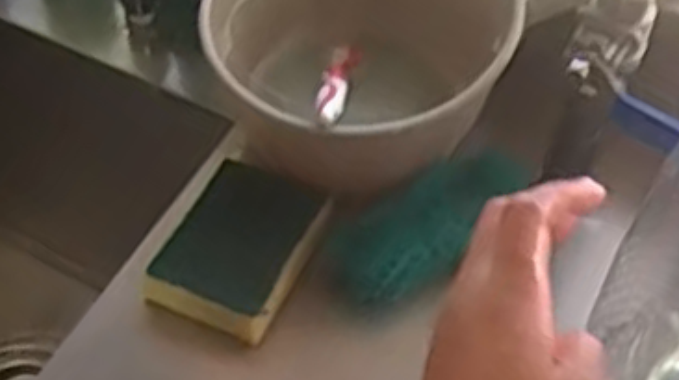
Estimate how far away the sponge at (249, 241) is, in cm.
60.3
